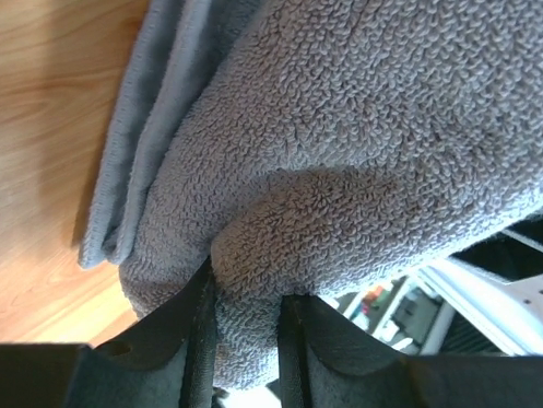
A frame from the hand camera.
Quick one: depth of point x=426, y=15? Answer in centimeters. 9.3 centimeters
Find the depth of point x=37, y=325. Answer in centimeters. 17.6 centimeters
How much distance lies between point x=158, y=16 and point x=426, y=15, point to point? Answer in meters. 0.060 meters
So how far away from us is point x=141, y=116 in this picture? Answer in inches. 4.8 inches
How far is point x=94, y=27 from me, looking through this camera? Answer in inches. 3.4 inches
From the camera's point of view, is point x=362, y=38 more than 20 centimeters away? Nope
